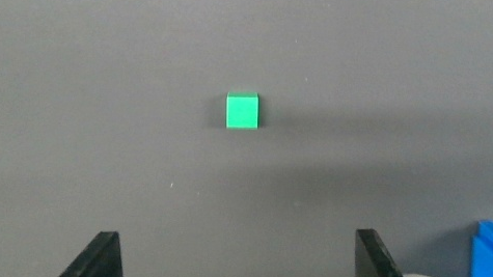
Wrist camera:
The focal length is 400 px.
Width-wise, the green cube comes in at 4 cm.
